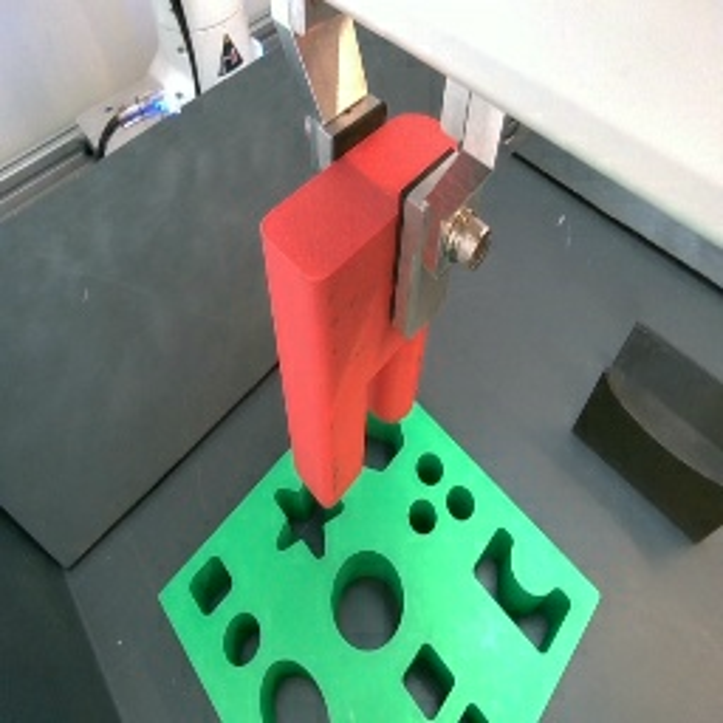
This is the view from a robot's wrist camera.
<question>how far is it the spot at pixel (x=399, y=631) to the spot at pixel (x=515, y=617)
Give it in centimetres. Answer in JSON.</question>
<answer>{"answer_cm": 10.5}</answer>
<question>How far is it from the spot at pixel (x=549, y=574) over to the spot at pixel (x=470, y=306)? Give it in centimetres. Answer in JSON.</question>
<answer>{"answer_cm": 24.5}</answer>
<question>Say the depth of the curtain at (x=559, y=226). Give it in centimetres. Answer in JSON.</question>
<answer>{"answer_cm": null}</answer>
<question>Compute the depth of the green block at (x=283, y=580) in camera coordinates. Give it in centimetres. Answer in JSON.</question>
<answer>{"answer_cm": 32.9}</answer>
